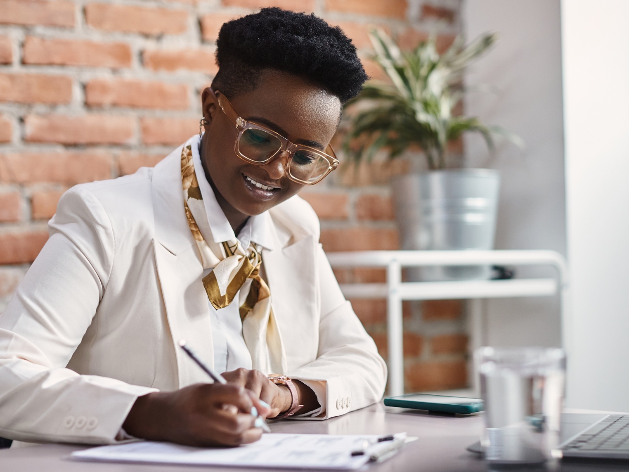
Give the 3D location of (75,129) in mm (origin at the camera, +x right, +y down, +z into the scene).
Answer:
(-645, -287, 1922)

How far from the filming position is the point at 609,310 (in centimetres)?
219

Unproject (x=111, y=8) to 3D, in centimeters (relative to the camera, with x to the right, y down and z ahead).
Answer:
(-56, -63, 197)

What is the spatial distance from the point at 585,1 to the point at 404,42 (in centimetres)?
57

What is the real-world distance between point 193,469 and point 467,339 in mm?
1864

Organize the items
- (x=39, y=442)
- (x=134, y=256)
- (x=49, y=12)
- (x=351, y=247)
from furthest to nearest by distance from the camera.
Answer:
1. (x=351, y=247)
2. (x=49, y=12)
3. (x=134, y=256)
4. (x=39, y=442)

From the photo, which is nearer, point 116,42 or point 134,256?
point 134,256

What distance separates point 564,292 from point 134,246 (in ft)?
4.53

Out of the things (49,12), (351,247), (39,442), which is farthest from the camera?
(351,247)

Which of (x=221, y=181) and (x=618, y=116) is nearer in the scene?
(x=221, y=181)

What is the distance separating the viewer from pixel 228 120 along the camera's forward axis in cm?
132

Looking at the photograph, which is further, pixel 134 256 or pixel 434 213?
pixel 434 213

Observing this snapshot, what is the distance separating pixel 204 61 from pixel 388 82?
0.62 meters

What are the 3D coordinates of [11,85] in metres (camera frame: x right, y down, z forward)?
(-0.79, -0.39, 1.86)

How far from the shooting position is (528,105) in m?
2.27

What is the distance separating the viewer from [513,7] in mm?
2312

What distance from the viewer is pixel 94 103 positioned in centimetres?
194

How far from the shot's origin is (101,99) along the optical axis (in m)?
1.95

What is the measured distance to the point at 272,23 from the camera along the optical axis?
1301mm

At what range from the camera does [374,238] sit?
232 centimetres

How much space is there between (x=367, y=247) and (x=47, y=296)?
1.35 metres

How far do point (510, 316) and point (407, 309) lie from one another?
1.11 ft

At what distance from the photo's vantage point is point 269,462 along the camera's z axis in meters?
0.73
